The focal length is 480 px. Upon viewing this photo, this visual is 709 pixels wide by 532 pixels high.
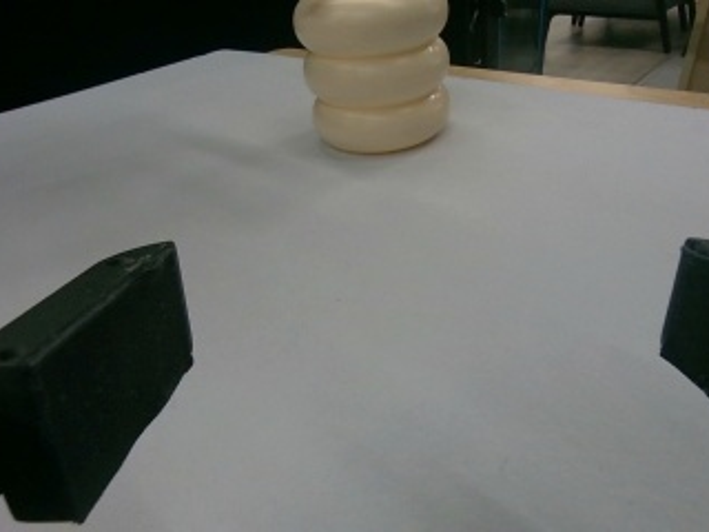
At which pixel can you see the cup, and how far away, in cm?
[373, 76], 30.5 cm

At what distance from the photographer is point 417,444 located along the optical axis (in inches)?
6.03

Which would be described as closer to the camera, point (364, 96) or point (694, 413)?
point (694, 413)

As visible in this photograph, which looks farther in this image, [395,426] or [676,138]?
[676,138]

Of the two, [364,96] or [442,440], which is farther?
[364,96]

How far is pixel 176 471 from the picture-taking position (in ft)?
0.522

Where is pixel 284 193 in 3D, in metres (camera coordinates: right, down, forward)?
(-0.044, -0.046, 0.311)

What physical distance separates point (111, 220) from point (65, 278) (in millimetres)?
61

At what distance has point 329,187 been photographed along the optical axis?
12.22 inches

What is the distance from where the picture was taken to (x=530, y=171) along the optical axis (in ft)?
0.955

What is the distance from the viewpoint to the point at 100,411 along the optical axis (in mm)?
69

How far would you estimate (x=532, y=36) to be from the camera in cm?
212.6

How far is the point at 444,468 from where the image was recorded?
14.5 cm

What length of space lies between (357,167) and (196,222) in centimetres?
11.1

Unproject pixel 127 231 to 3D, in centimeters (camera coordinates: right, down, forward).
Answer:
(-13.5, -2.1, 29.9)

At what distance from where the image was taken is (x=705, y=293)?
0.259ft

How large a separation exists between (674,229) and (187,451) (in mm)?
234

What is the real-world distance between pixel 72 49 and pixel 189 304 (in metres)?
0.666
